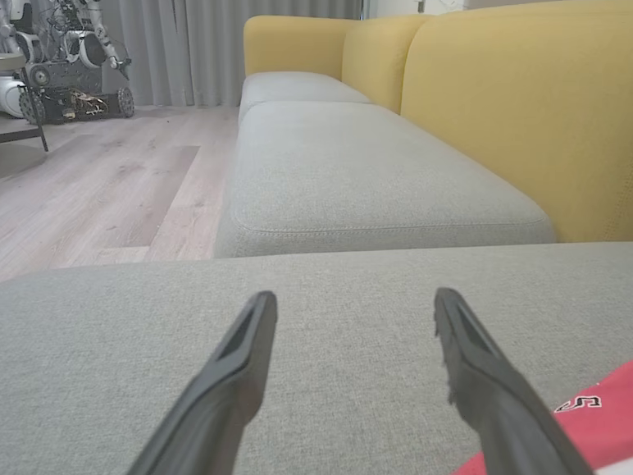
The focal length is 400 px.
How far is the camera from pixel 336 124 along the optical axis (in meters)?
1.098

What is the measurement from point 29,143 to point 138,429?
2.642 m

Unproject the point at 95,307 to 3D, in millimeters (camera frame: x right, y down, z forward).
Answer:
(-186, 59, 349)

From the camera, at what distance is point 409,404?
0.236 meters

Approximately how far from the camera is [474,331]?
0.266 ft

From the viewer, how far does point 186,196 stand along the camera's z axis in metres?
1.614

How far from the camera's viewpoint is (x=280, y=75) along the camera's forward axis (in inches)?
95.11

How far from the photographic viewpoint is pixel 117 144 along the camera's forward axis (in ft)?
7.665

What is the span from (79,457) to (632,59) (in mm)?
782

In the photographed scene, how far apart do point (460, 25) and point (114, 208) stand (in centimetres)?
127.8

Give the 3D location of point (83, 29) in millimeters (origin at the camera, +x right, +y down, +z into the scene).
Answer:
(-1558, -1390, 2872)

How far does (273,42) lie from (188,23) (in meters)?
1.067

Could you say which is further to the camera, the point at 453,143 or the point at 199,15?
the point at 199,15

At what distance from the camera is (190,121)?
2.950 metres

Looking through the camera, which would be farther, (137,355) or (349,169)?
(349,169)

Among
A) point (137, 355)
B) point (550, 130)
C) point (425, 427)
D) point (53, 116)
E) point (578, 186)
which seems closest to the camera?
point (425, 427)

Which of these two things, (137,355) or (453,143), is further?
(453,143)

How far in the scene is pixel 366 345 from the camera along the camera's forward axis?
0.286m

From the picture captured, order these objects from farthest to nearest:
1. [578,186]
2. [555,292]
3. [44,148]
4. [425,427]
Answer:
1. [44,148]
2. [578,186]
3. [555,292]
4. [425,427]

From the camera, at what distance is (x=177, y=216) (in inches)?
56.50

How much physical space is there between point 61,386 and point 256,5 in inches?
142.98

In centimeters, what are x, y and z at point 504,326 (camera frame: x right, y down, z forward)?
(14.9, 7.0, 30.0)

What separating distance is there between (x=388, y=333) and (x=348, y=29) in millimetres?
2674
